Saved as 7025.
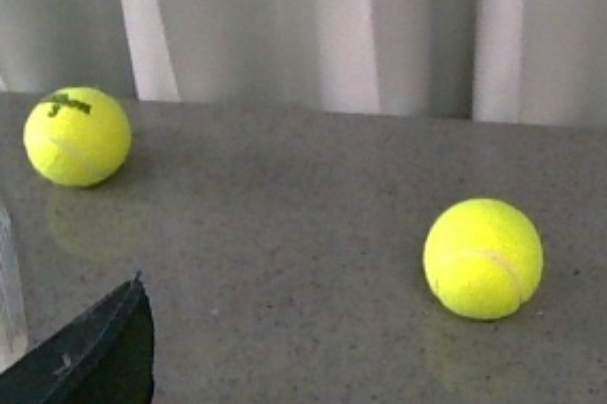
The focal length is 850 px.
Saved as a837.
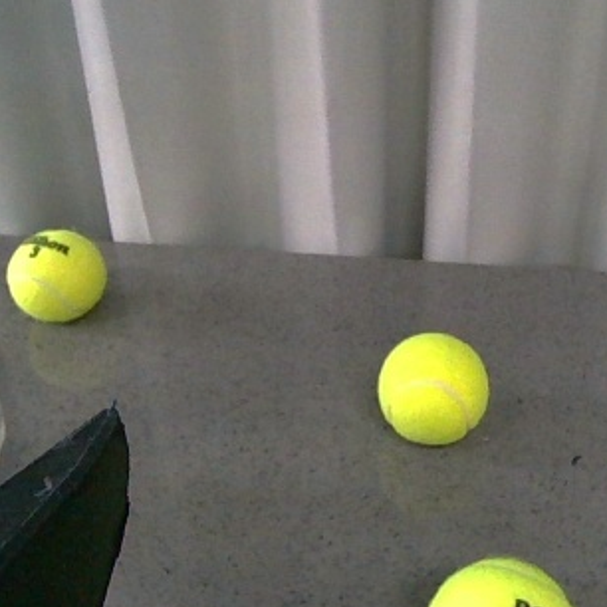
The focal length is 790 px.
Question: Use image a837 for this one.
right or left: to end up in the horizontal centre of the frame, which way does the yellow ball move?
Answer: right

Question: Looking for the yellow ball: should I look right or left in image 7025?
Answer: right

